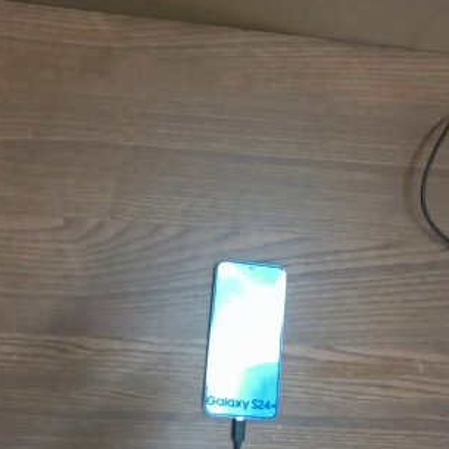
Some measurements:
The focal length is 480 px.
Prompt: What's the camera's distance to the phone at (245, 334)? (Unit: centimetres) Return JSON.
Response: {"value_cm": 49.5}

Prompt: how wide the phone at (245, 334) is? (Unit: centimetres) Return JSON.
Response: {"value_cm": 7.6}

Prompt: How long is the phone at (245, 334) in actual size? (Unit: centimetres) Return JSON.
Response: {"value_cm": 15.7}

